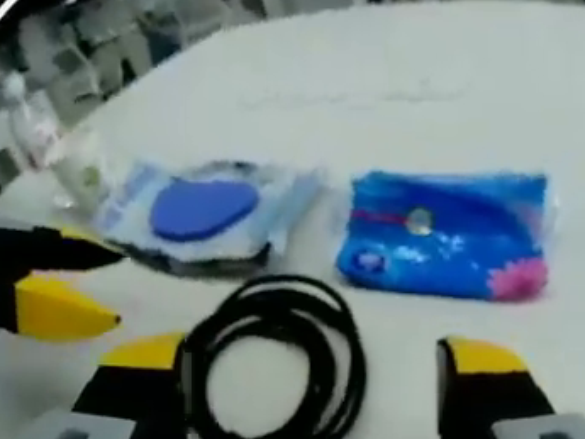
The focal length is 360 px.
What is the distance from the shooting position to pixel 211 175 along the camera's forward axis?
34.2 cm

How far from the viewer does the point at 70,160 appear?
308mm

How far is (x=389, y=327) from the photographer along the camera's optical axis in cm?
18.9

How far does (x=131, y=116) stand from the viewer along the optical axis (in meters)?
0.599

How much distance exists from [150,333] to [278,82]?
412 millimetres

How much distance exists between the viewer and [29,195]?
1.548 ft

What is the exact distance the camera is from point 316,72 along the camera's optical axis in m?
0.507

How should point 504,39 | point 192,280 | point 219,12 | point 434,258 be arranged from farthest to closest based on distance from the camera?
point 219,12 > point 504,39 > point 192,280 > point 434,258

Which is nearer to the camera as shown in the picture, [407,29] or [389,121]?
[389,121]

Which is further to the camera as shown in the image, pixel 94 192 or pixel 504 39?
pixel 504 39

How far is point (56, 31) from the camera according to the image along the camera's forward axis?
3985mm

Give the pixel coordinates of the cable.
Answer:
[270, 388]

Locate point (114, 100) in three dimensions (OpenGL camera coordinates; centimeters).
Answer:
(-42.0, 26.6, -73.2)

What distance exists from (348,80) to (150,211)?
0.306 m

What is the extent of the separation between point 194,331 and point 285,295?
0.061 m

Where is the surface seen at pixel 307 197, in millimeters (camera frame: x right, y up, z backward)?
(12, 17, -276)

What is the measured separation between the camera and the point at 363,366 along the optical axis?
0.167 metres

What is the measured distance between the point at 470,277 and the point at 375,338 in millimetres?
65

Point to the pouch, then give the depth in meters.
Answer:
(448, 231), 0.213 meters
